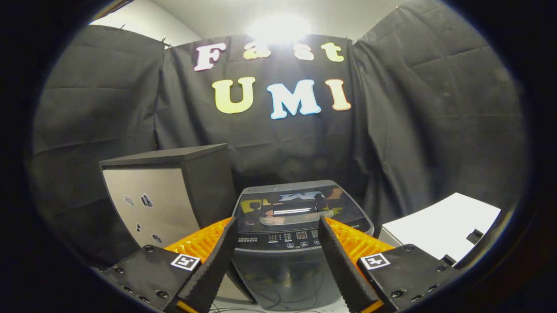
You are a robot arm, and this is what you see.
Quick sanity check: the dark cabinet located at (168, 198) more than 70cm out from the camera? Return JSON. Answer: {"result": false}
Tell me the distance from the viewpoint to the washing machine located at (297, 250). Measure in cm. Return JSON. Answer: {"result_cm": 31}
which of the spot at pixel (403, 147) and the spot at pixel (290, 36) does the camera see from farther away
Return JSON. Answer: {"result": "spot at pixel (290, 36)"}
